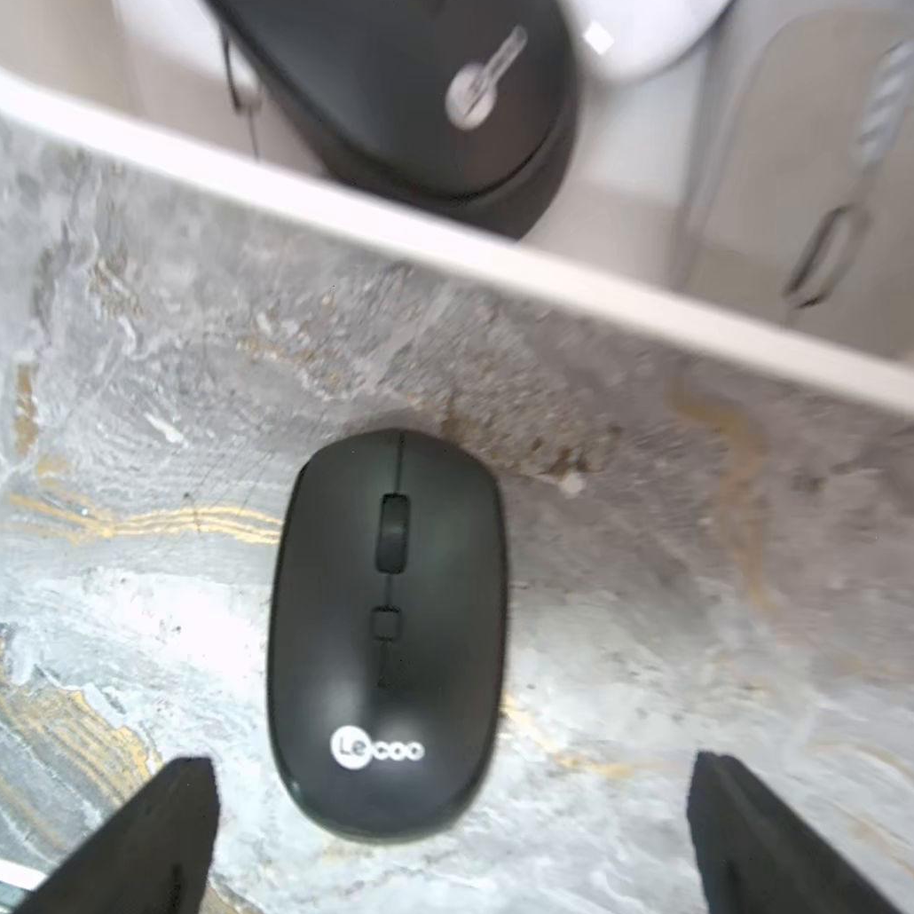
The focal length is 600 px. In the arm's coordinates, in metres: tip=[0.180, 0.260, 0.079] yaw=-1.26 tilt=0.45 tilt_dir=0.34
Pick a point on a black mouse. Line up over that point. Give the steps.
Black mouse: at (389, 579)
Spot straight below the gripper: (465, 676)
Offset right in the image: about -0.018 m
Offset up in the image: about 0.022 m
Image right, in the arm's axes = (cos(yaw), sin(yaw)) = (cos(-1.26), sin(-1.26)) = (0.306, -0.952)
Image up, in the arm's axes = (-sin(yaw), cos(yaw)) = (0.952, 0.306)
Move = offset right * image right + offset up * image up = -0.018 * (0.306, -0.952) + 0.022 * (0.952, 0.306) = (0.015, 0.024) m
Target = tip + move = (0.180, 0.260) + (0.015, 0.024) = (0.195, 0.284) m
Length of the move = sqrt(0.015^2 + 0.024^2) = 0.028 m
Lined up already (within 0.02 m)? 0.028 >= 0.02, so no
